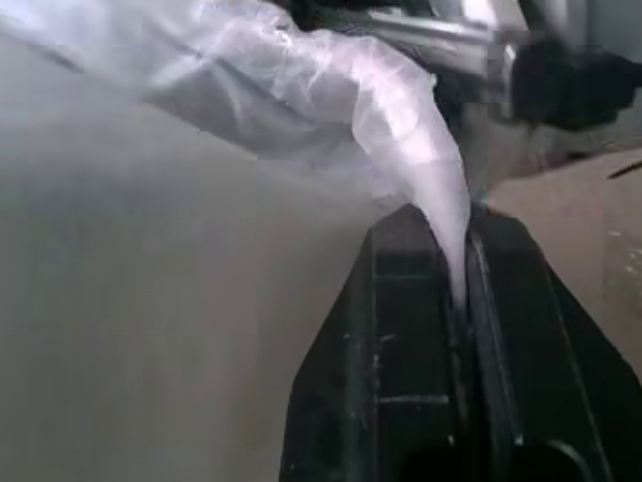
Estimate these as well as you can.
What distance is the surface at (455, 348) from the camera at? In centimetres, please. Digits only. 6.9
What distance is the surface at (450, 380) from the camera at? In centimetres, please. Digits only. 6.3
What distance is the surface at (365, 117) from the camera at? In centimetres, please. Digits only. 10.9
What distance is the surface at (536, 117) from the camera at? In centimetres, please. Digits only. 11.9
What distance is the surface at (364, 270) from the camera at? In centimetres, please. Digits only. 7.6
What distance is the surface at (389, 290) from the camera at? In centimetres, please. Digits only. 7.1
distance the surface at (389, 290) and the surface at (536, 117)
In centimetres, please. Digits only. 6.2
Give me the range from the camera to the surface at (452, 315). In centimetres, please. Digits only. 7.1
